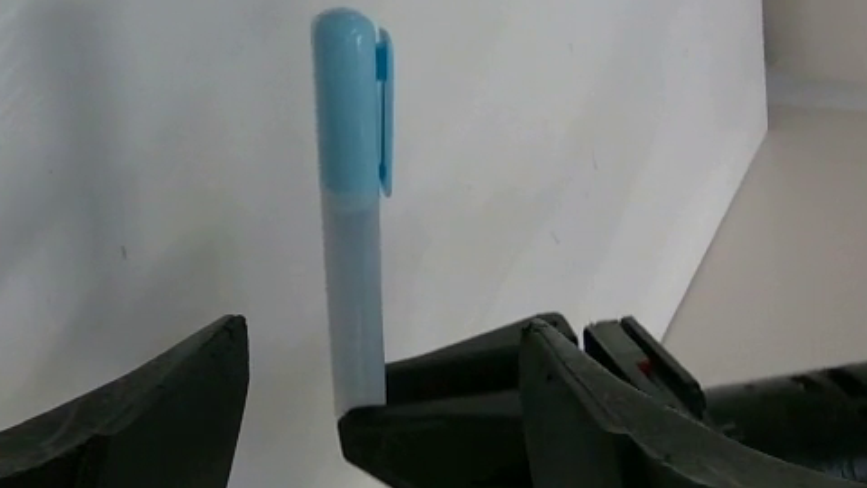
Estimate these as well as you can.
fingers to the marker near (354, 172) forward along the gripper's pointing direction (cm): 4.2
